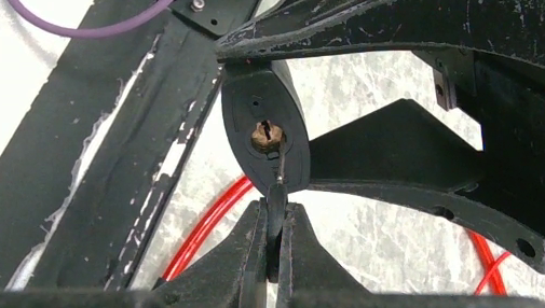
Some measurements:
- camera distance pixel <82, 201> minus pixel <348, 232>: -92 mm.
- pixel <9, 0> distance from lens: 357 mm.
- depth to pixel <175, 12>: 414 mm.
